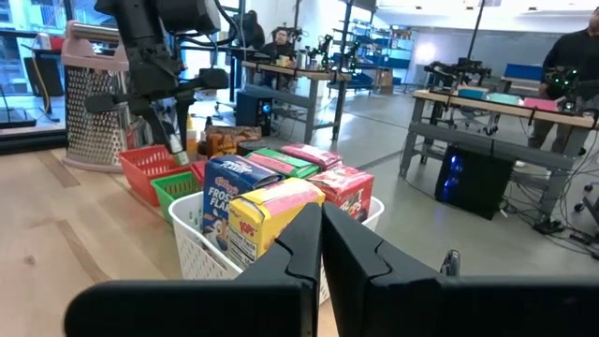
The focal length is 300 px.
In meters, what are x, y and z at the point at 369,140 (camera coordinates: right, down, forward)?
(0.708, -0.286, 3.066)

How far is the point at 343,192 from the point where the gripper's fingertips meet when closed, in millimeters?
163

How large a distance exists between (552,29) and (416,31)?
1.388 m

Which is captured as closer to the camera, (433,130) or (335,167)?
(335,167)

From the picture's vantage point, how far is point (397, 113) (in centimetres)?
396.2

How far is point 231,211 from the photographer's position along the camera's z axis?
0.756 feet

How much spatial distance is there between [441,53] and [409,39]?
0.439 meters

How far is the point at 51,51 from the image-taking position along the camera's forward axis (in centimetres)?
307.0

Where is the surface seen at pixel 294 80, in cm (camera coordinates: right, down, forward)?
(-4.2, -78.7, 270.6)

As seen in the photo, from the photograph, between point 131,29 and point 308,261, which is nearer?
point 308,261

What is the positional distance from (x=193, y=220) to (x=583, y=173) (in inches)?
142.53

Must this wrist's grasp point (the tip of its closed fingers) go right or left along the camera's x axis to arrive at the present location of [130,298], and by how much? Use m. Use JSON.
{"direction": "left", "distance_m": 0.030}

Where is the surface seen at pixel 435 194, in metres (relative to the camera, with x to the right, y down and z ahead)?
(0.941, 0.172, 2.083)

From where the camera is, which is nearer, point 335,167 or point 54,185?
point 335,167

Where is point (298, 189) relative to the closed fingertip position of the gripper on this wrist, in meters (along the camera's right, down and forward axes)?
(-0.011, -0.002, 0.141)

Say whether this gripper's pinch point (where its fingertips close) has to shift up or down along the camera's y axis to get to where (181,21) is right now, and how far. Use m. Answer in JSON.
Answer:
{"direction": "up", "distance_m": 0.206}

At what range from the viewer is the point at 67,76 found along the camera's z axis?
0.518 metres

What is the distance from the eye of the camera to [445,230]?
170.7cm

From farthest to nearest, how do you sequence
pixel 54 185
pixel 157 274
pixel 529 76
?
pixel 529 76
pixel 54 185
pixel 157 274

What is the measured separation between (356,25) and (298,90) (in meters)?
1.588

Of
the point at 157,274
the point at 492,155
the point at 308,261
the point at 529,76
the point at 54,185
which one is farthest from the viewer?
the point at 529,76

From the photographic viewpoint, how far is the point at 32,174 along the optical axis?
0.494 m

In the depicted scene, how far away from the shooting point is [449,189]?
6.575 ft

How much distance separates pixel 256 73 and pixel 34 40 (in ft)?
7.699

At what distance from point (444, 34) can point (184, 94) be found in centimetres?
402.4

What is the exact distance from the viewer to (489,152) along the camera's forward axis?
5.956 feet

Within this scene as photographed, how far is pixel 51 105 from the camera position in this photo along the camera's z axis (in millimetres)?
3108
